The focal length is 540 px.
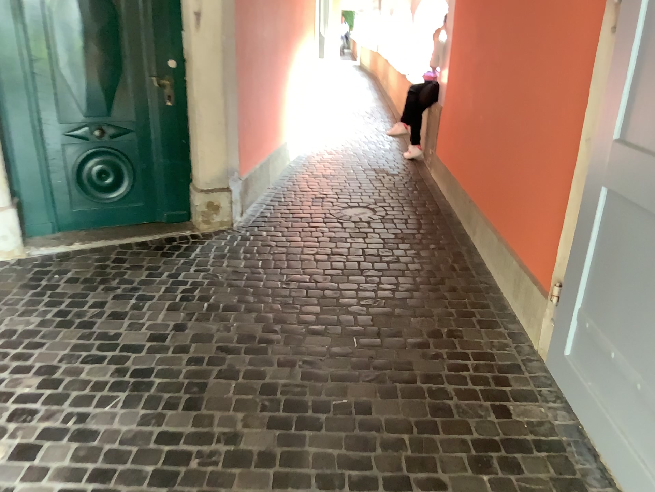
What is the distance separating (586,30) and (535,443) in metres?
1.56

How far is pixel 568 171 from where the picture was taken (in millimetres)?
2225

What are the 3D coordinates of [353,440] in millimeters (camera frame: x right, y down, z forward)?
(111, 692, 1936)

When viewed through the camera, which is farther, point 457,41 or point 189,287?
point 457,41

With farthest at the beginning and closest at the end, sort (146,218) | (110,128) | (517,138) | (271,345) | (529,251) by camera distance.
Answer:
(146,218), (110,128), (517,138), (529,251), (271,345)

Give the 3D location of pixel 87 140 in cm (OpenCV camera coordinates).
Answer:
(-149, -67, 344)

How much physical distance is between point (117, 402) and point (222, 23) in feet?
7.70

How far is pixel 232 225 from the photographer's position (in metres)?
3.76

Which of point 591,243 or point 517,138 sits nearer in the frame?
point 591,243

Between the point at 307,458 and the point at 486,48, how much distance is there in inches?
108

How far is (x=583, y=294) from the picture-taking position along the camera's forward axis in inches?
79.0

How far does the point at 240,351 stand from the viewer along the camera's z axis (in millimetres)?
2418

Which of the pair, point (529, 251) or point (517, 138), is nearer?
point (529, 251)

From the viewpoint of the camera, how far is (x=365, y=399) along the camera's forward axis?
2139 mm

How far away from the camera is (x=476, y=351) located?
244 cm

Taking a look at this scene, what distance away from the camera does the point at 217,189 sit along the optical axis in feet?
12.0

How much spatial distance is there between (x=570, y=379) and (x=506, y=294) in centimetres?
84

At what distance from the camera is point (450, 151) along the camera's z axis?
4.36 meters

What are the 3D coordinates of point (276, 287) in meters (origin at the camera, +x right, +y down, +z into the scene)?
(-0.25, 0.22, 2.97)

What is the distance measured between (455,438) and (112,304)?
1803 millimetres

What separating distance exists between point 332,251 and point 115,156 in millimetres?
1556

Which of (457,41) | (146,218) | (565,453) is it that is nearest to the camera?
(565,453)

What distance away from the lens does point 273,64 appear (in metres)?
4.76
